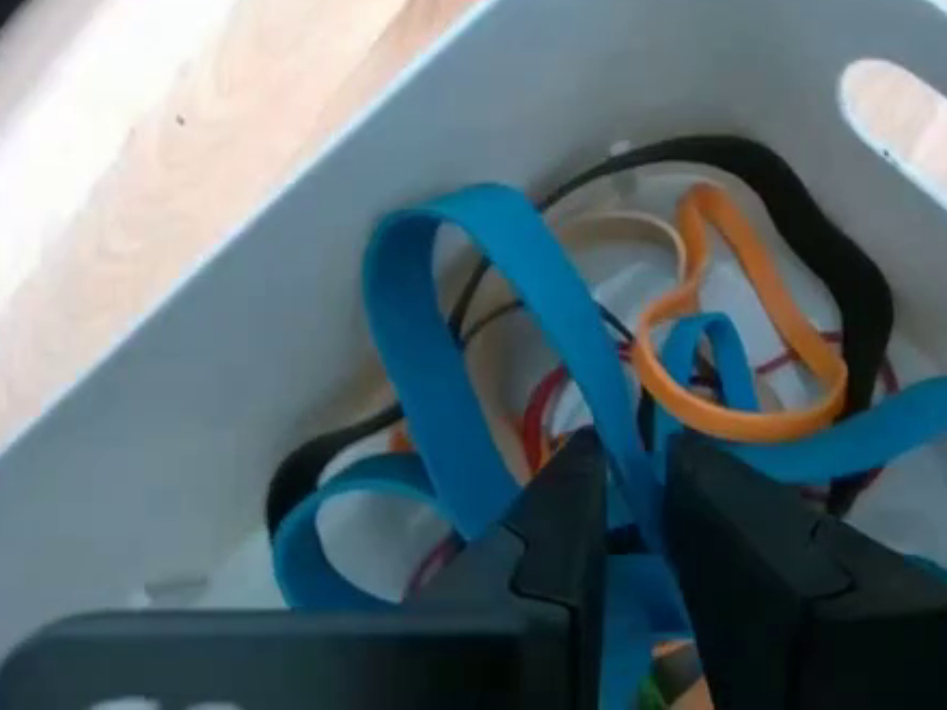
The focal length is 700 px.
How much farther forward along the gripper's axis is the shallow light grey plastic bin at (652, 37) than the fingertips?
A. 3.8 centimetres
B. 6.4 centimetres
A
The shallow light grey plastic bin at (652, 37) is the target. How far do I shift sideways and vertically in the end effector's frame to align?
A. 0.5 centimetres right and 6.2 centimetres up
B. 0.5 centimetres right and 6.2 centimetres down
A
